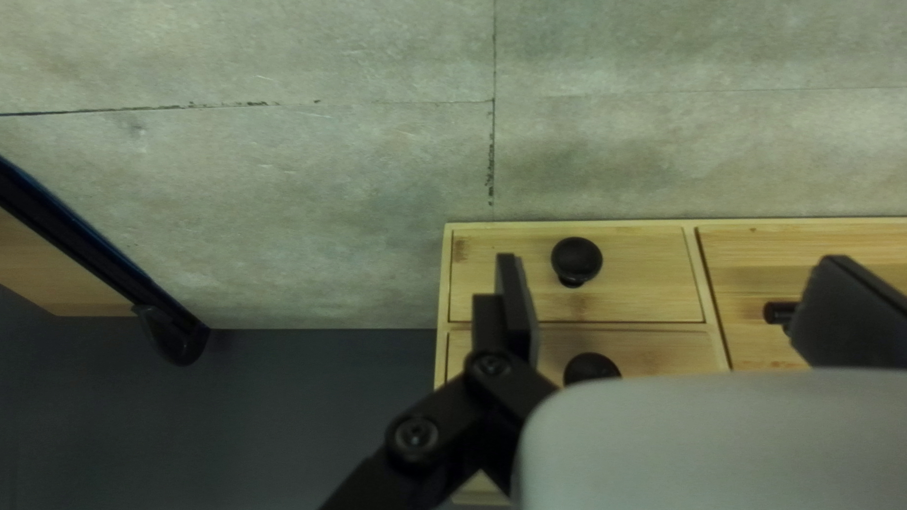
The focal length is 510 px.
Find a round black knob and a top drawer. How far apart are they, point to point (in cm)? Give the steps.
Round black knob: at (574, 254), depth ≈ 30.2 cm
Top drawer: at (640, 291), depth ≈ 31.2 cm
Difference across the image ≈ 4.9 cm
Depth difference = 31.2 - 30.2 = 1.0 cm
Distance = sqrt(difference across the image^2 + depth difference^2) = sqrt(4.9^2 + 1.0^2) = 5.0 cm
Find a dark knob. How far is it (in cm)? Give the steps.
Pixel: (590, 365)
Edges: (564, 370), (613, 363)
Size in the image = sqrt((613 - 564)^2 + (370 - 363)^2) = 49 px
True size ≈ 2.6 cm
Distance from the camera = focal length * true size / size in the image = 510 * 2.6 / 49 = 27.1 cm
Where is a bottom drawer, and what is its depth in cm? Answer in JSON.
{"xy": [650, 353], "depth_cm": 29.1}
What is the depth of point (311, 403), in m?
0.529
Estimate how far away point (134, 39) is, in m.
0.241
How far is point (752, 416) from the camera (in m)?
0.073
